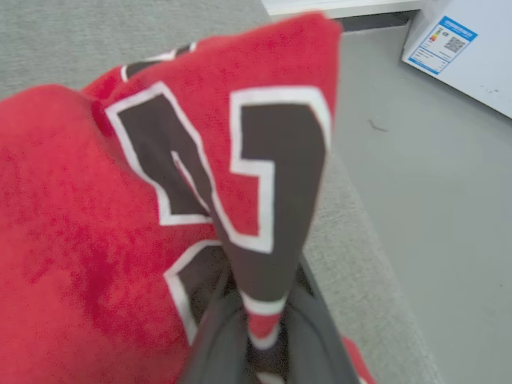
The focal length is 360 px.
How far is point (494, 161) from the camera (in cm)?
85.8
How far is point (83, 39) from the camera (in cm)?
18.8
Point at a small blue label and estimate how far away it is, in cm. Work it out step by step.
Location: (449, 38)
Edge pixels: (421, 67), (461, 25)
Span in the image = √((461 − 421)² + (67 − 25)²) = 58 px
Real span ≈ 11.0 cm
Depth = focal length × real span ÷ span in the image = 360 × 11.0 ÷ 58 = 68.3 cm
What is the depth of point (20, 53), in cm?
17.5
